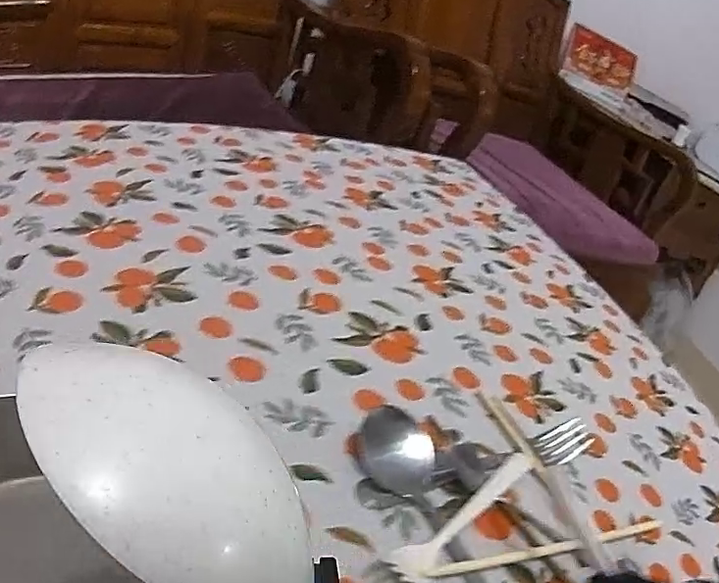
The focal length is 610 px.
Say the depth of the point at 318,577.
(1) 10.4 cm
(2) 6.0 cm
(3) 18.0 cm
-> (1) 10.4 cm
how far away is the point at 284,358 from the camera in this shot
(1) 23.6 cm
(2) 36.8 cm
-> (2) 36.8 cm
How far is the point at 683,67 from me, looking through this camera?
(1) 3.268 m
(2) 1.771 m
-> (2) 1.771 m
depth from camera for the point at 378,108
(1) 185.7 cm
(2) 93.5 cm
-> (2) 93.5 cm
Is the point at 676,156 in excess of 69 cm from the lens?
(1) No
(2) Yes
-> (2) Yes
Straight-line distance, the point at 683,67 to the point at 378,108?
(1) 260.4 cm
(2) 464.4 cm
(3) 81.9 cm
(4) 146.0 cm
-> (4) 146.0 cm
